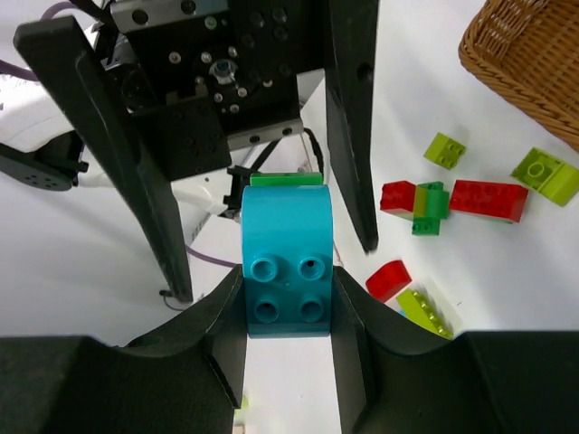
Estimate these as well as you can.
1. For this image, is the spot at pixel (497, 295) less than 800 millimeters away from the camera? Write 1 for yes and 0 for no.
1
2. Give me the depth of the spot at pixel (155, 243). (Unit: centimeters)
Maybe 15.6 centimeters.
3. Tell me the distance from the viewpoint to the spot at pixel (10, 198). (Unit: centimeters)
The camera is 99.0 centimeters from the spot at pixel (10, 198).
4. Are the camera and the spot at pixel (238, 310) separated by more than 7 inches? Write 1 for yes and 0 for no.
0
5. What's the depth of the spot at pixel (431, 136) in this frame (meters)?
The depth is 0.447 meters.
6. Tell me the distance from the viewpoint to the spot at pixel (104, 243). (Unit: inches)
About 47.1 inches.
